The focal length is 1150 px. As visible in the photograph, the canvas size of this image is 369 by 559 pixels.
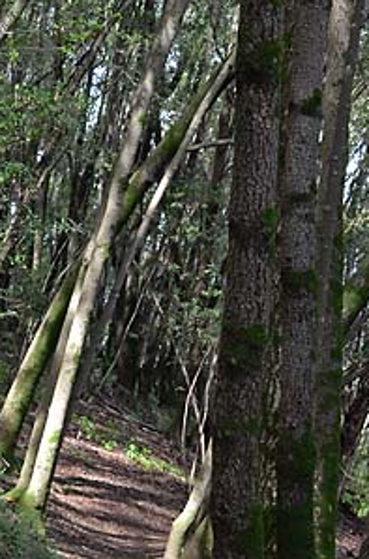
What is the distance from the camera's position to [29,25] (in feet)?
58.5

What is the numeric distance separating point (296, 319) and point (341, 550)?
17360mm

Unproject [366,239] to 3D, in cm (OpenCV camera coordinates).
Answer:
(409, -89, 2617)

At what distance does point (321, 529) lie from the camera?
8.29 m

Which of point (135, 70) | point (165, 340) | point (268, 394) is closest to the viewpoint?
point (268, 394)

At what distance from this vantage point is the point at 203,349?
26.4 metres

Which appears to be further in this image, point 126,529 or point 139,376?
point 139,376

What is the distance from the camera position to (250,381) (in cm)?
683

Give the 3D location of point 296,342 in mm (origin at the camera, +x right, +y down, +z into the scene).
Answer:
(755, 424, 7747)

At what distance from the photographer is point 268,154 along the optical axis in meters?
6.59

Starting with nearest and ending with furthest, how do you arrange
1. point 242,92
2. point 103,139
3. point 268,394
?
point 242,92 → point 268,394 → point 103,139

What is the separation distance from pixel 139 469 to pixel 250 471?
59.0 ft

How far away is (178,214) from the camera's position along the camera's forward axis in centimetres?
2596

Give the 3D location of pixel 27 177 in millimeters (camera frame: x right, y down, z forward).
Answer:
(-2819, -1815, 20752)

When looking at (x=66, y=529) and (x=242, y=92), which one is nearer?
(x=242, y=92)

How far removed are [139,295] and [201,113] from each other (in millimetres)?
13630

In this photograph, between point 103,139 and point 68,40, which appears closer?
point 68,40

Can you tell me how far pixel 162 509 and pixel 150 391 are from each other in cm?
1091

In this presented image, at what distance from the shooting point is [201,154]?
27782mm

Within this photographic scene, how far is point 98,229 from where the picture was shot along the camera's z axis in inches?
538

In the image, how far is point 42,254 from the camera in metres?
25.8

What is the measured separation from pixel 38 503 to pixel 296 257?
654 centimetres

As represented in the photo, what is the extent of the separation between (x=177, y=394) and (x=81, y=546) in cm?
1589
